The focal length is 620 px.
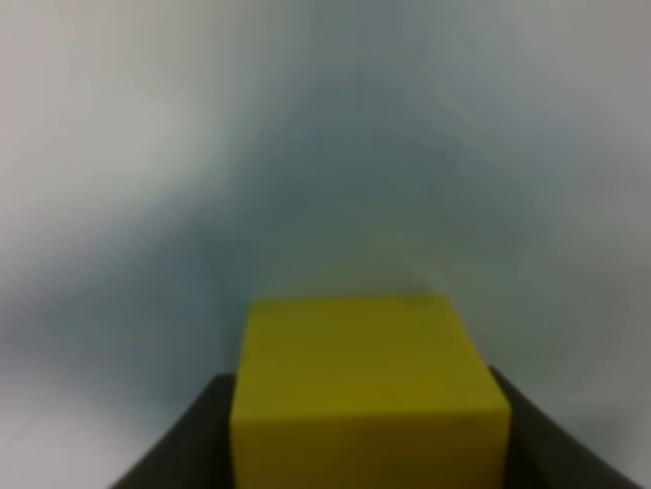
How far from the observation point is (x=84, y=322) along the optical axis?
0.120 m

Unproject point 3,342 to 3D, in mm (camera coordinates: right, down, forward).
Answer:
(-61, 18, 118)

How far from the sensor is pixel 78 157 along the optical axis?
109mm

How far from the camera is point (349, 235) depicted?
4.69 inches

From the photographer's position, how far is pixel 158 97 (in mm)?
107

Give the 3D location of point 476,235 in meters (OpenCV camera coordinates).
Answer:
(0.029, -0.002, 0.121)

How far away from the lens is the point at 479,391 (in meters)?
0.105

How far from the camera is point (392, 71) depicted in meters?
0.109

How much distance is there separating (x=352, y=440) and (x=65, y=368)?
0.060 meters

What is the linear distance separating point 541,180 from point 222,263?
63 millimetres

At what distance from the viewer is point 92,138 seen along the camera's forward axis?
0.108 meters

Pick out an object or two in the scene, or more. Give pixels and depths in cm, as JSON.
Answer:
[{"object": "yellow cube", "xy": [368, 391], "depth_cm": 10.4}]

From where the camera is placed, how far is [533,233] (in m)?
0.122
